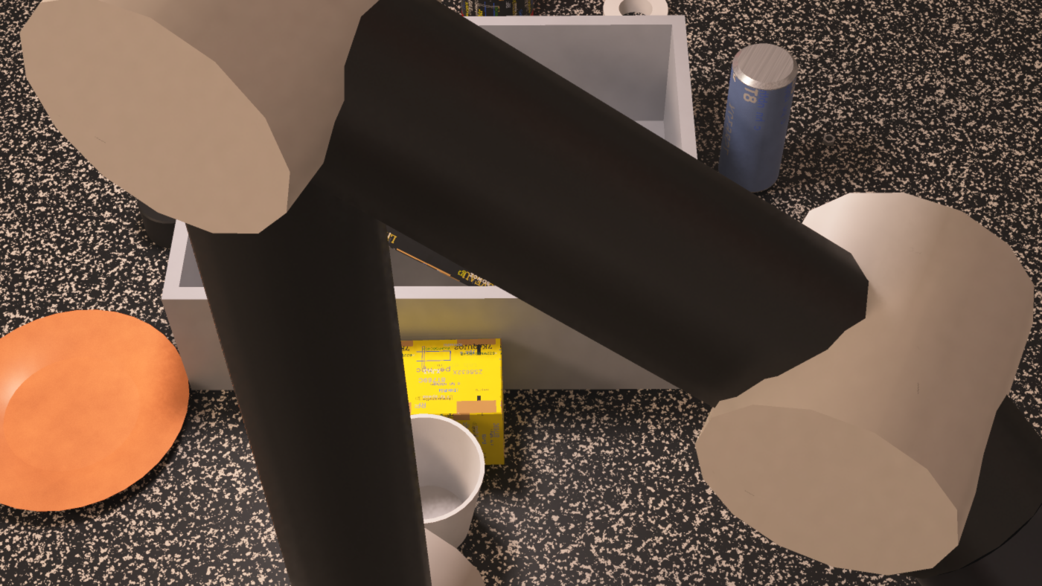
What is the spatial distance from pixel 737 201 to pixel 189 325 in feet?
2.165

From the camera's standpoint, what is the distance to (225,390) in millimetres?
1198

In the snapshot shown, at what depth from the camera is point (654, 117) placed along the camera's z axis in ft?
4.472

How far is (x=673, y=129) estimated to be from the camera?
1.259 m

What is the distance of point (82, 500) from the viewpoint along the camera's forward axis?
3.690 ft

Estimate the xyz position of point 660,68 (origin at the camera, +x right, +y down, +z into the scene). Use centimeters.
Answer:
(12.1, -19.6, 131.3)

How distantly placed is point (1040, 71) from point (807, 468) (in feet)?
3.120

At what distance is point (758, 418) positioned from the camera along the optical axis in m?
0.561

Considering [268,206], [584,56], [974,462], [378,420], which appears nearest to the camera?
[268,206]

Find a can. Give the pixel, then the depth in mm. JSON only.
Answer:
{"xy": [757, 115], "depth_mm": 1236}

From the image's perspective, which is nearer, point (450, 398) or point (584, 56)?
point (450, 398)

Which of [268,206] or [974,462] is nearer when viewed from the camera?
[268,206]

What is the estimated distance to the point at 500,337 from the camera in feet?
3.740

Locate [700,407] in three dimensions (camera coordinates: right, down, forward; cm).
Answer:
(14.1, 9.0, 118.3)

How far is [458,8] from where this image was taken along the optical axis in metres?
1.464

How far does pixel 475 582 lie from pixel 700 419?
0.298 meters

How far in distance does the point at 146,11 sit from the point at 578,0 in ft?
3.413

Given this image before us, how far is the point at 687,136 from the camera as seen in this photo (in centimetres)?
119.5
